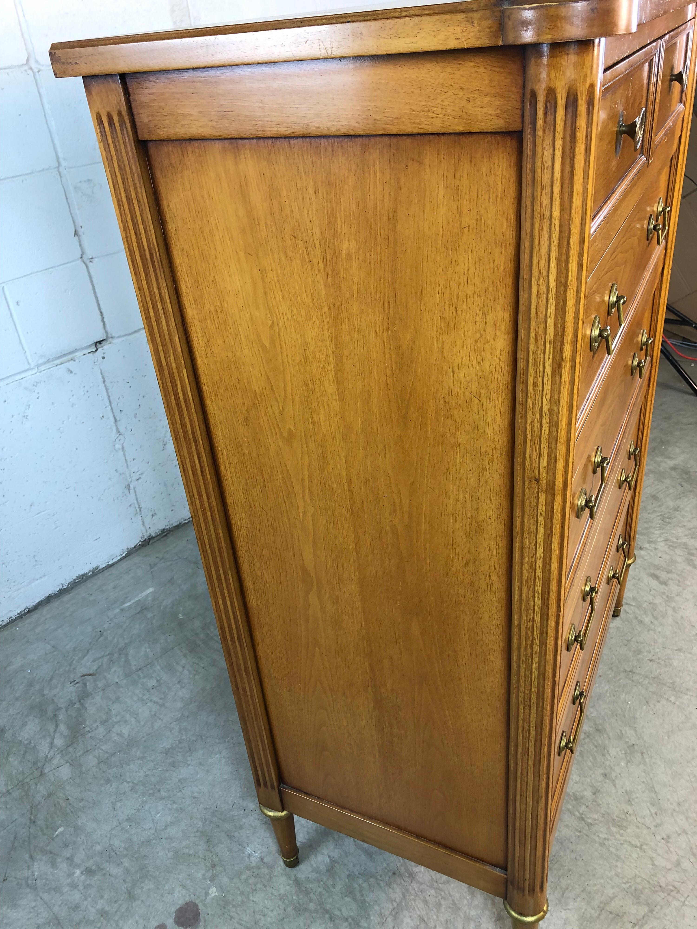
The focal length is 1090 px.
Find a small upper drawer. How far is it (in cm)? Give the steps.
Location: (625, 122)
Opposite edges: (597, 211), (641, 49)
Apparent size = √((641 - 597)² + (211 - 49)²) = 168 px
Real size ≈ 20.9 cm
Distance from the camera = focal length × real size / apparent size = 1090 × 20.9 / 168 = 135.6 cm
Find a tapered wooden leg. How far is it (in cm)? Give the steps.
Location: (284, 834)
Opposite edges: (275, 810), (295, 866)
Apparent size = √((295 - 275)² + (866 - 810)²) = 59 px
Real size ≈ 10.5 cm
Distance from the camera = focal length × real size / apparent size = 1090 × 10.5 / 59 = 194.0 cm
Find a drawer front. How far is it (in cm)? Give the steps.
Location: (609, 422)
Opposite edges: (567, 575), (659, 266)
Apparent size = √((659 - 567)² + (575 - 266)²) = 322 px
Real size ≈ 49.7 cm
Distance from the camera = focal length × real size / apparent size = 1090 × 49.7 / 322 = 168.2 cm
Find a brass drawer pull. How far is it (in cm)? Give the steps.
Location: (588, 623)
Opposite edges: (570, 650), (589, 574)
Apparent size = √((589 - 570)² + (650 - 574)²) = 78 px
Real size ≈ 12.3 cm
Distance from the camera = focal length × real size / apparent size = 1090 × 12.3 / 78 = 171.9 cm
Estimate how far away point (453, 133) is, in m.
1.237
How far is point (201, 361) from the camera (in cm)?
152.2
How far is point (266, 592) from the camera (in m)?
1.679
